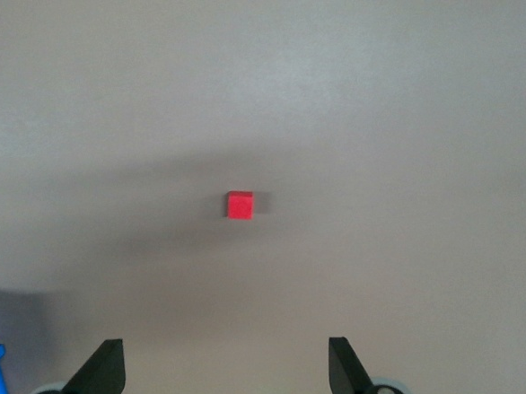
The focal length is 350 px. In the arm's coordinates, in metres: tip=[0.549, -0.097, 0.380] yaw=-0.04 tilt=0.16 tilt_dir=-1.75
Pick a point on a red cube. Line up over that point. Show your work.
Red cube: pixel (241, 201)
Where the gripper would land: (245, 188)
Offset right in the picture ≈ -0.006 m
Offset up in the picture ≈ -0.015 m
Picture right, in the arm's axes = (cos(yaw), sin(yaw)) = (cos(-0.04), sin(-0.04)) = (0.999, -0.040)
Picture up, in the arm's axes = (-sin(yaw), cos(yaw)) = (0.040, 0.999)
Move = offset right × picture right + offset up × picture up = -0.006 × (0.999, -0.040) + (-0.015) × (0.040, 0.999) = (-0.007, -0.015) m
Target = tip + move = (0.549, -0.097) + (-0.007, -0.015) = (0.542, -0.112) m
Distance to move = √((-0.007)² + (-0.015)²) = 0.017 m
Lined up before moving (within 0.02 m)? 0.017 < 0.02, so yes
